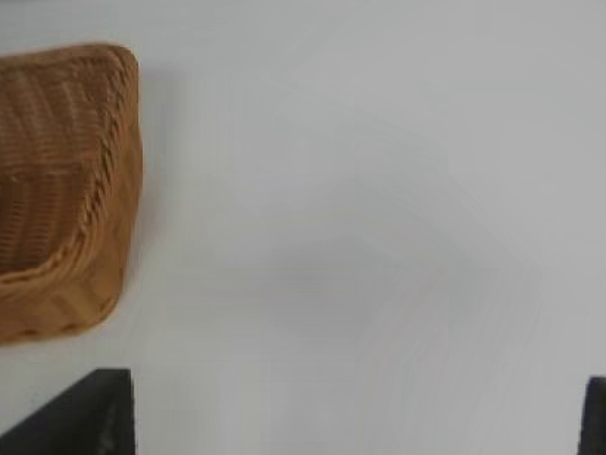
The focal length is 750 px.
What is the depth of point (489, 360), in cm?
39.7
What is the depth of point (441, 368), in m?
0.40
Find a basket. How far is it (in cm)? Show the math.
Position in the image: (38, 125)
Endpoints: (12, 56), (12, 340)
Apparent size = 340 - 56 = 284 px
Physical size ≈ 18.0 cm
Depth = focal length · physical size / apparent size = 750 · 18.0 / 284 = 47.5 cm
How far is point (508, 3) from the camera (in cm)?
63.4
